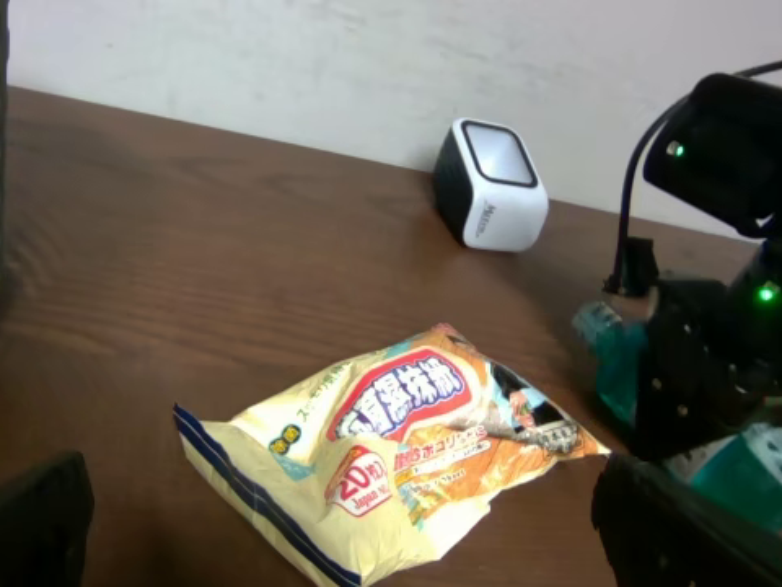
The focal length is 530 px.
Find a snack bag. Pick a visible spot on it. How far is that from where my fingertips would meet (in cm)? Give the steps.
Where the fingertips would meet: at (334, 482), depth ≈ 9.5 cm
Snack bag: at (362, 465), depth ≈ 23.7 cm
Ahead = object depth − fingertip depth = 23.7 − 9.5 = 14.2 cm
Right of the fingertips ≈ 1.1 cm
Down from the fingertips ≈ 4.3 cm
Straight-line distance = √(ahead² + right² + down²) = √(14.2² + 1.1² + 4.3²) = 14.9 cm
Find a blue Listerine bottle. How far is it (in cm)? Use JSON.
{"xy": [616, 339], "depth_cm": 37.2}
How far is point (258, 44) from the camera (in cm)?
52.9
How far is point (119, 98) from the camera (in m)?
0.546
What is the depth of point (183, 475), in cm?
25.8
